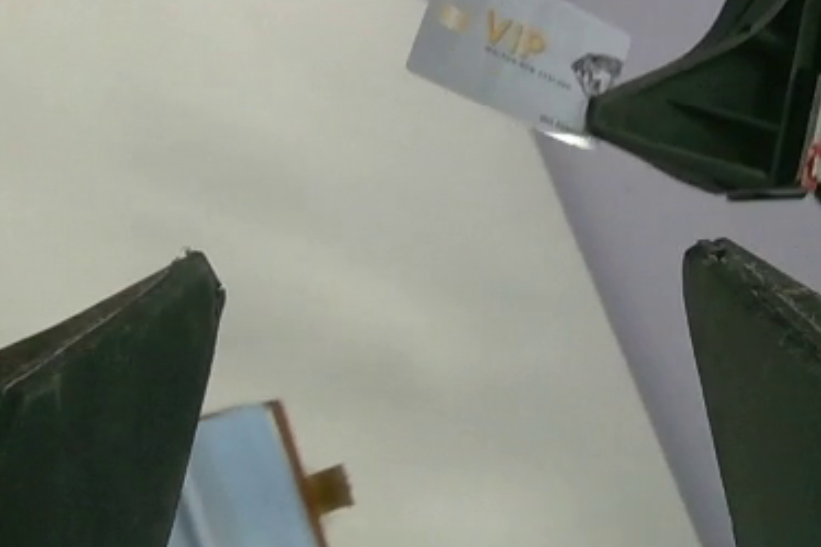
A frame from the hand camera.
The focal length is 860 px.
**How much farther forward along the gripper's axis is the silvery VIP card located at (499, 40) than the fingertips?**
approximately 15.8 centimeters

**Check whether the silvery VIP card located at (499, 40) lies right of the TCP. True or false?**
true

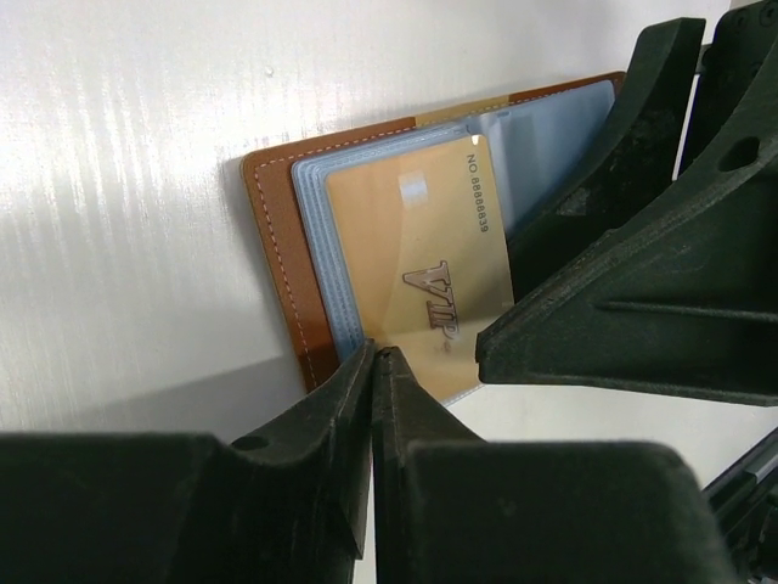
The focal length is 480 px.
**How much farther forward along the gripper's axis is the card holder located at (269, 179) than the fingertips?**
approximately 2.7 centimeters

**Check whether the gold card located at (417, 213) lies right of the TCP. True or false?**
true

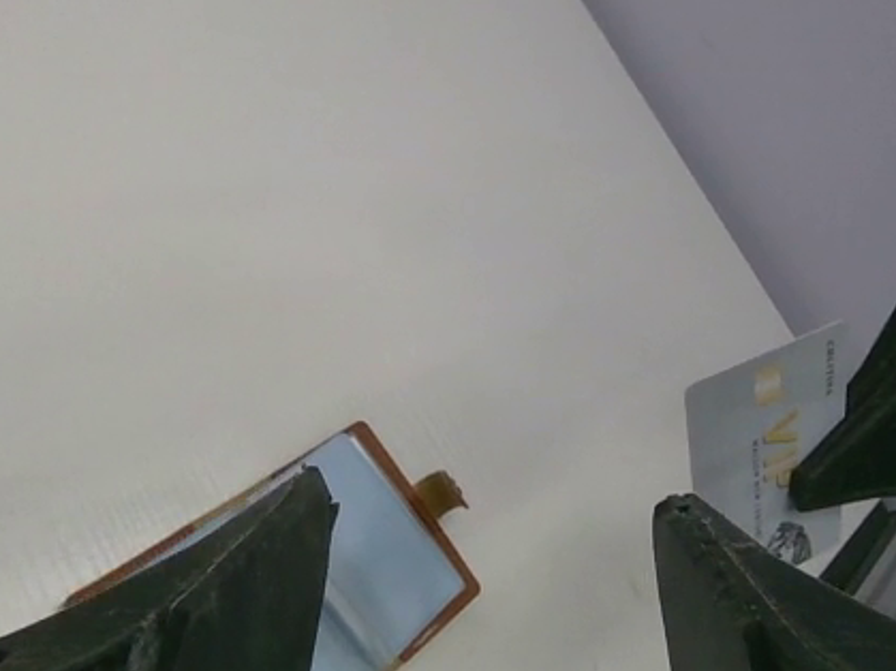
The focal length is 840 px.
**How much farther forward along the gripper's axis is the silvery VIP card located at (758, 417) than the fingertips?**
approximately 6.7 centimeters

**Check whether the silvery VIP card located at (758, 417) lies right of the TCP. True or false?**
true

